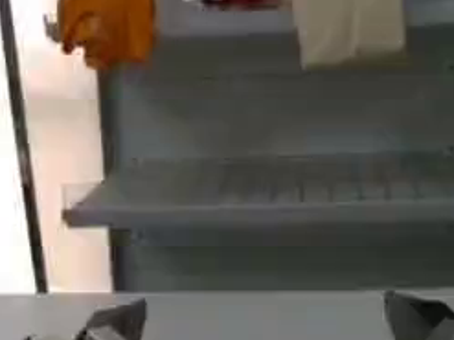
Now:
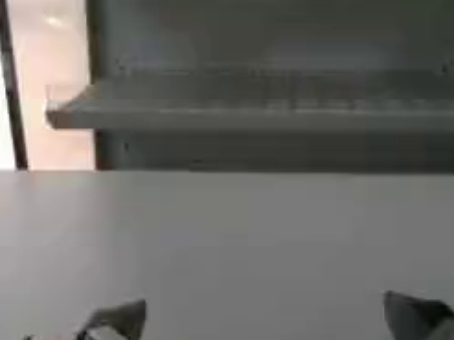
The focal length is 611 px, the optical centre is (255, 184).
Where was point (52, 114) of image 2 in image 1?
[67, 213]
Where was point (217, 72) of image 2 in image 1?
[228, 161]
